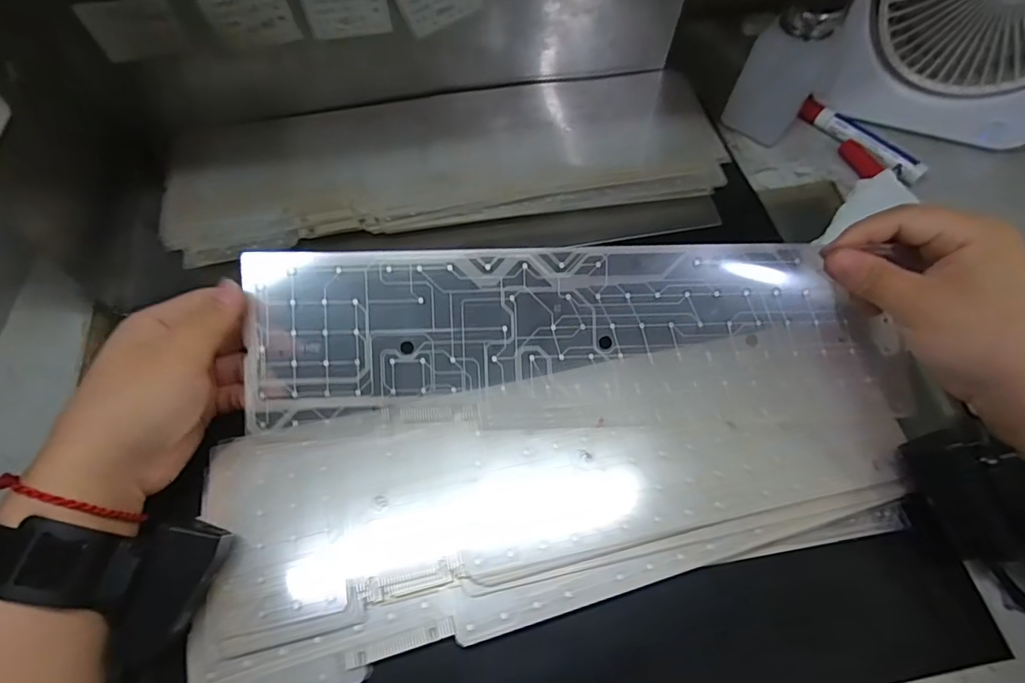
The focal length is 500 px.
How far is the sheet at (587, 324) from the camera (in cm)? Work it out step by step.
Edges: (246, 348), (884, 336)
Real span ≈ 39.8 cm
Span in the image = sqrt((884 - 246)^2 + (348 - 336)^2) = 638 px
Distance = focal length * real span / span in the image = 500 * 39.8 / 638 = 31.2 cm
